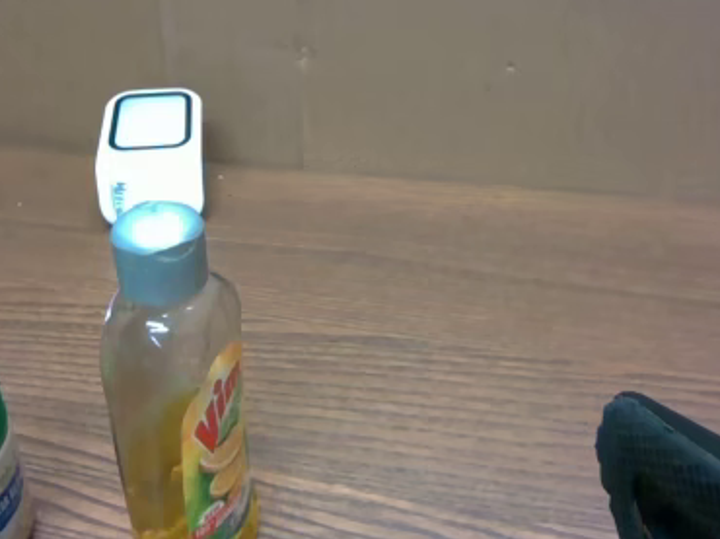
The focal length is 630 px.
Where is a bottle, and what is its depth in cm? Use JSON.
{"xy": [172, 339], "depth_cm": 21.1}
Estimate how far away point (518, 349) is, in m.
0.395
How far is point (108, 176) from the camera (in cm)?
53.1
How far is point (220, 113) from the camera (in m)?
0.665
